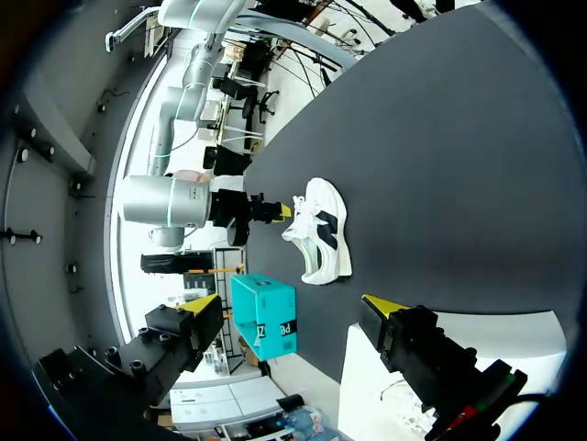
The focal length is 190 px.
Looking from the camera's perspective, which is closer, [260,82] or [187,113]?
[187,113]

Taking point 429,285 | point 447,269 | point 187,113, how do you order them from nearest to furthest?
point 447,269
point 429,285
point 187,113

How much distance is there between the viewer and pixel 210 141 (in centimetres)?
337.4

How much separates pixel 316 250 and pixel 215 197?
0.267 m

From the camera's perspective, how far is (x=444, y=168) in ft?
0.860

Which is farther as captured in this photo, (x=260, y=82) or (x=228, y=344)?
(x=260, y=82)

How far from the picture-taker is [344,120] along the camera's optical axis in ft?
1.600

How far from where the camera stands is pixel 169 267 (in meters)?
2.039

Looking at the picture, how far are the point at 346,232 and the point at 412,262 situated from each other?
198mm

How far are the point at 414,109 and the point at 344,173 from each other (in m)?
0.255

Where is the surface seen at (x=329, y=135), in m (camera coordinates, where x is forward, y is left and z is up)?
(0.546, -0.118, 0.277)

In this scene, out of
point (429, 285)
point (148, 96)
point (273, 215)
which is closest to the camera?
point (429, 285)

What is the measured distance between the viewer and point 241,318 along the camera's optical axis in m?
0.956

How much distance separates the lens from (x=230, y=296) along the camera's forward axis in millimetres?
3379

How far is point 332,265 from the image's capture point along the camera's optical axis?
445mm

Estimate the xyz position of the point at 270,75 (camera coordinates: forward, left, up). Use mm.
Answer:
(3142, 447, 3113)

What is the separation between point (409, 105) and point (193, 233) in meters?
3.469

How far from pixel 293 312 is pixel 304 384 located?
2095 mm

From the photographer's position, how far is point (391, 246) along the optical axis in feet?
1.219

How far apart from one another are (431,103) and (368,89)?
0.199 m

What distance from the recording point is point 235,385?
2387 mm

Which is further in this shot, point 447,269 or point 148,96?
point 148,96

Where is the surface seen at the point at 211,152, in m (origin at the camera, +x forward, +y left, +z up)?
(2.258, 1.047, 0.946)
